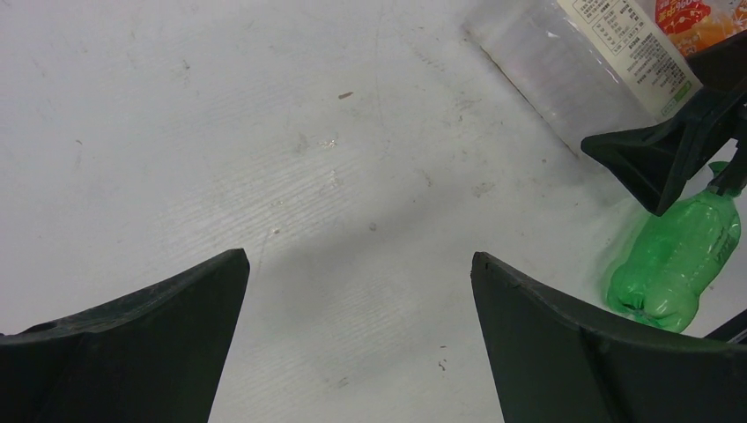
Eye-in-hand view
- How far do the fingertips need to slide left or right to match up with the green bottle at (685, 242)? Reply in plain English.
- 265 millimeters to the right, approximately.
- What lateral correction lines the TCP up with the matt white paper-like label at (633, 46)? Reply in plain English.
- 187 millimeters to the right or so.
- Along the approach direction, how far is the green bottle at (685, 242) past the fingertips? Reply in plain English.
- Approximately 102 millimeters.
